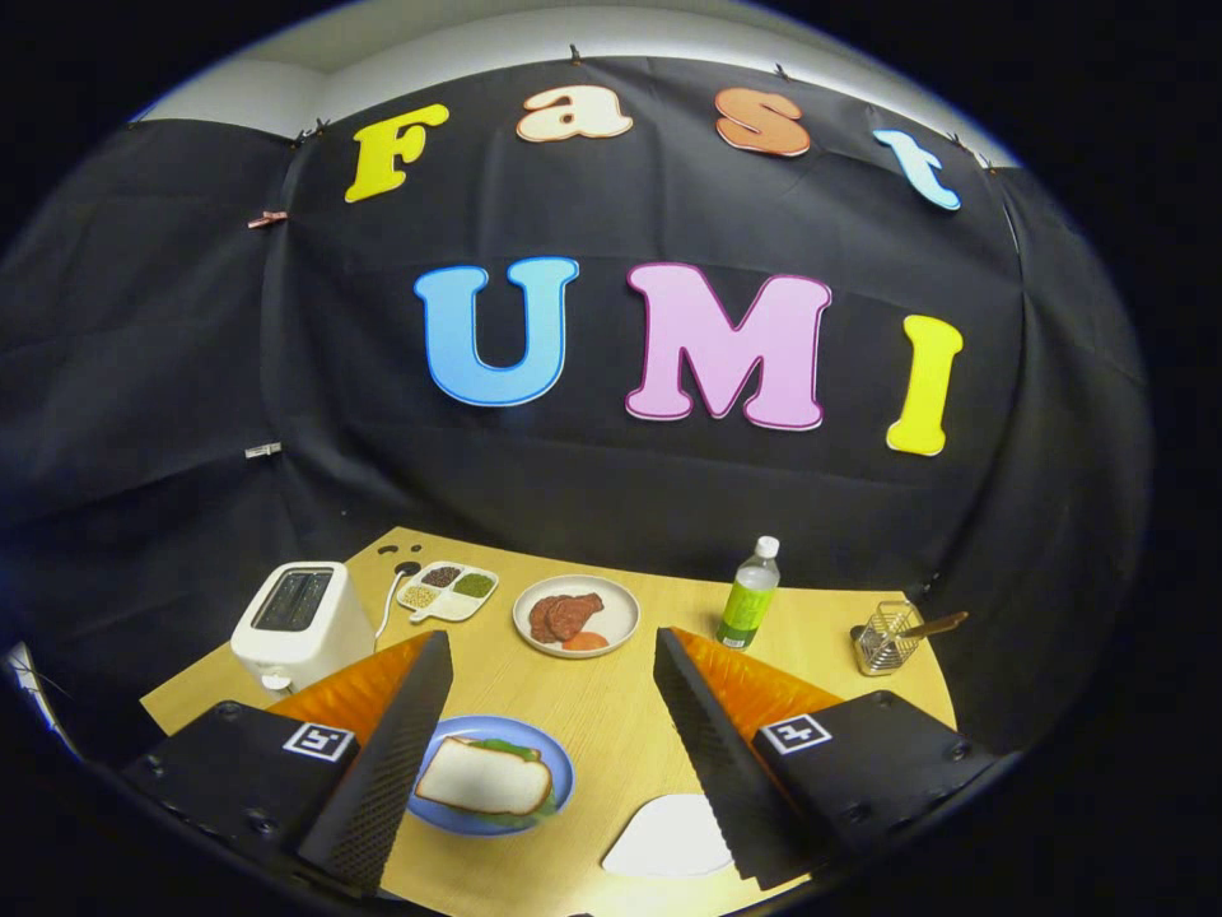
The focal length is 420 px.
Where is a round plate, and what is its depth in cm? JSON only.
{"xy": [610, 609], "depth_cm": 64.9}
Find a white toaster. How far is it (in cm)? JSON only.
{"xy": [299, 622], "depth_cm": 38.3}
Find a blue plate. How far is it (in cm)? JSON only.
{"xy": [554, 760], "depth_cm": 35.1}
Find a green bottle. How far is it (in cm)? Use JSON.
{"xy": [747, 594], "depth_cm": 50.0}
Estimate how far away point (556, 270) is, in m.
0.660
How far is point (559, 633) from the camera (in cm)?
57.3
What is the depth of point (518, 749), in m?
0.365
